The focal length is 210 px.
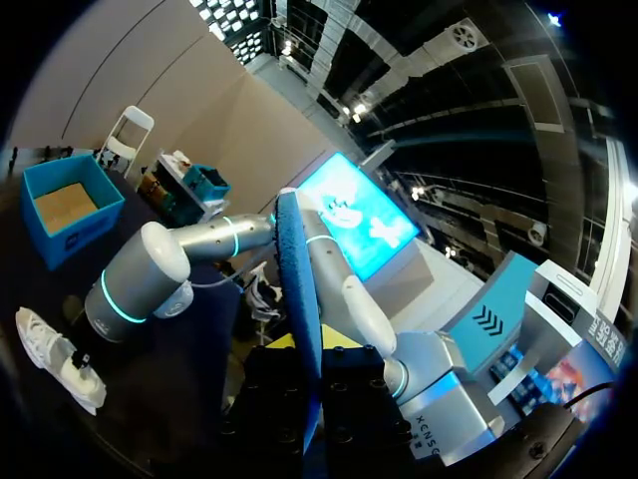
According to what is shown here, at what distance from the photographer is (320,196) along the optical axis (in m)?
1.878

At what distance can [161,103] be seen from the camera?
56.42 inches

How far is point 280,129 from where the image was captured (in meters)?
2.025

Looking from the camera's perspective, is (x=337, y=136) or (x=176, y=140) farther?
(x=337, y=136)

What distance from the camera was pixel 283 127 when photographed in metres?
2.020

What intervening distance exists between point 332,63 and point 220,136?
5.635 metres

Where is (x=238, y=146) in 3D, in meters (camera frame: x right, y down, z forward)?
(-0.876, -1.097, 2.059)

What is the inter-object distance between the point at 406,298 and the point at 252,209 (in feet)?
7.435

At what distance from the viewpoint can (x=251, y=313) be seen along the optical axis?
5.266 feet

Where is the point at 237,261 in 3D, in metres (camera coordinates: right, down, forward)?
(-0.906, 0.197, 2.284)

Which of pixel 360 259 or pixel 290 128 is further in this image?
pixel 290 128

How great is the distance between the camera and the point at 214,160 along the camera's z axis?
2.083m

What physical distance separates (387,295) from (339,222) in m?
1.320

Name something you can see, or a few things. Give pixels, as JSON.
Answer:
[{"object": "insole", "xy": [297, 289]}, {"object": "shoe", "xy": [55, 362]}]

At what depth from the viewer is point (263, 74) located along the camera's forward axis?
5955 millimetres

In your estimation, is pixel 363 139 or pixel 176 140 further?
pixel 363 139

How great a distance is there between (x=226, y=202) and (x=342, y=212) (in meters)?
1.099

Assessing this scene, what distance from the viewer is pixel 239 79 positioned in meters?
1.847
